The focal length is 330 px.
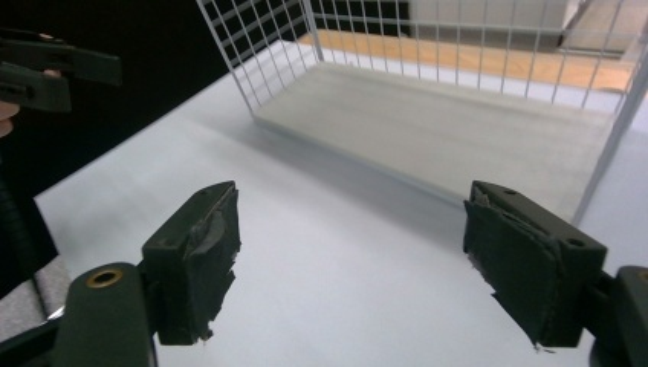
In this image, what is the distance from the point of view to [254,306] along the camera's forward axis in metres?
0.282

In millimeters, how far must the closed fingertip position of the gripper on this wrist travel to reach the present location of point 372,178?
240

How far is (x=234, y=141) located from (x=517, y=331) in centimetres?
38.0

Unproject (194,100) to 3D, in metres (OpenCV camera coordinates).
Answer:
(-0.222, -0.144, 0.573)

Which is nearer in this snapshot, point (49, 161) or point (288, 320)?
point (288, 320)

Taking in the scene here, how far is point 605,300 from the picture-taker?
0.062 m

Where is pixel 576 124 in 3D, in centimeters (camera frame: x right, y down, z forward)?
(23.7, -5.5, 30.8)

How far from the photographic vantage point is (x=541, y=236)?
0.231 feet

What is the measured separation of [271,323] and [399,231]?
13.3cm

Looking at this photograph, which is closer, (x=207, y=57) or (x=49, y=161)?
(x=49, y=161)

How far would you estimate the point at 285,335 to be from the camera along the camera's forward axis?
0.847 ft

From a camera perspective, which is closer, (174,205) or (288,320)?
(288,320)

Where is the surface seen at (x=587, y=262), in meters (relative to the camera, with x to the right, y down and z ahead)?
(0.052, 0.015, 0.064)

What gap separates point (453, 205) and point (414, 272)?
0.075 metres

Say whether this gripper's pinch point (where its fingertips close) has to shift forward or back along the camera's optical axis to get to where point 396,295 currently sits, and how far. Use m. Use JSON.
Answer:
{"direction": "forward", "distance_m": 0.145}

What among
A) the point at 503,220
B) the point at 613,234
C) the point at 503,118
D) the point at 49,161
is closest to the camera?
the point at 503,220

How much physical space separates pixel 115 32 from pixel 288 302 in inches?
45.61

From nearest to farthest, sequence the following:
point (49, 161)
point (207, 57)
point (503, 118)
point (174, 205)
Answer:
point (503, 118) → point (174, 205) → point (49, 161) → point (207, 57)

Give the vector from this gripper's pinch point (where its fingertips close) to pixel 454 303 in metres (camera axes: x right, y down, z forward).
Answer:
(0.087, 0.082, 0.130)

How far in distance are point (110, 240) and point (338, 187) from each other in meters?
0.271

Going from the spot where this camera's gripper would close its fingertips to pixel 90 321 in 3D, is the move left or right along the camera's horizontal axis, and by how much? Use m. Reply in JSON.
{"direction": "left", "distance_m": 0.046}

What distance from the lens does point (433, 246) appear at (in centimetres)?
27.8

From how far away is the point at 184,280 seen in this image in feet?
0.220

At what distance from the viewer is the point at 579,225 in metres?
0.256

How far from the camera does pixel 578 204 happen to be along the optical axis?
25.5cm

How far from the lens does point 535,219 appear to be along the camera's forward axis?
7.5 cm

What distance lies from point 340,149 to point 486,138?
0.150 metres
